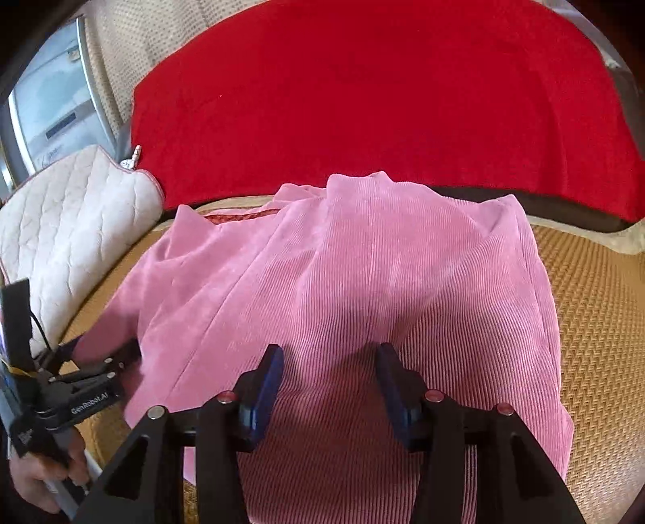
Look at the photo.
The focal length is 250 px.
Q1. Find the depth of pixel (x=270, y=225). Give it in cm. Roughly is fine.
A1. 21 cm

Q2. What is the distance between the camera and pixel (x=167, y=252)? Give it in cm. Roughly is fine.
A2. 21 cm

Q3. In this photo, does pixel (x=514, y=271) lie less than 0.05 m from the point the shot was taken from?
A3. No

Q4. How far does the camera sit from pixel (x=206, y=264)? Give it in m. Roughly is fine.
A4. 0.19 m

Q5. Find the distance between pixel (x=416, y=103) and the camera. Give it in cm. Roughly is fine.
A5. 28 cm

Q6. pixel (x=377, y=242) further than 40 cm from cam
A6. No

